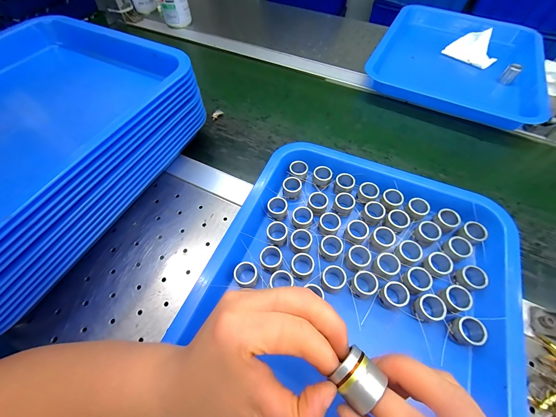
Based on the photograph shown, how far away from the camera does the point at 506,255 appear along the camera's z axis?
0.265 m

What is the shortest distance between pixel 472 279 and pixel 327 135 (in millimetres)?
280

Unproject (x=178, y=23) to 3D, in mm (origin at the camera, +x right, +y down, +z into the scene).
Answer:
(-238, -440, 590)

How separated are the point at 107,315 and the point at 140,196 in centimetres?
15.1

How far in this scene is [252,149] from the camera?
0.399m

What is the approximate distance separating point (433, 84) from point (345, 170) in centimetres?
35.0

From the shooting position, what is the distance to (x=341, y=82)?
1.641 feet

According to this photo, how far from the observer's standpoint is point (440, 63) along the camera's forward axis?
0.530 meters

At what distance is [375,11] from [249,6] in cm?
77.2

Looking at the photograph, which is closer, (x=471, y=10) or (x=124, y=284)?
(x=124, y=284)

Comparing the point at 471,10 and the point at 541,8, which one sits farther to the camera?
the point at 471,10

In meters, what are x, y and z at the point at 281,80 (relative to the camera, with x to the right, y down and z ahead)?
(0.008, -0.259, 0.501)

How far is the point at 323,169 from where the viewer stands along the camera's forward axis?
33.8cm

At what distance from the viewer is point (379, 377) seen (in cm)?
13.2

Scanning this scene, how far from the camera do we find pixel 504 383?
21.1 centimetres

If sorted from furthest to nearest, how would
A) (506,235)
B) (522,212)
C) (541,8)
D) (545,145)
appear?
(541,8) > (545,145) > (522,212) > (506,235)

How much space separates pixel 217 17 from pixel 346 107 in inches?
59.80

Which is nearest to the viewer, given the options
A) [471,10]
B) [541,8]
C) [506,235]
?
[506,235]

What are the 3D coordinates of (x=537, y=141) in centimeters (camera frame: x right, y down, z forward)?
(43.5, -11.2, 41.7)

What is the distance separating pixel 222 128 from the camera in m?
0.423

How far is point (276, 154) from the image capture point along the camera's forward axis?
1.101ft

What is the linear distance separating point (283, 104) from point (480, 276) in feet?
1.285

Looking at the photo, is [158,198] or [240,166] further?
[240,166]
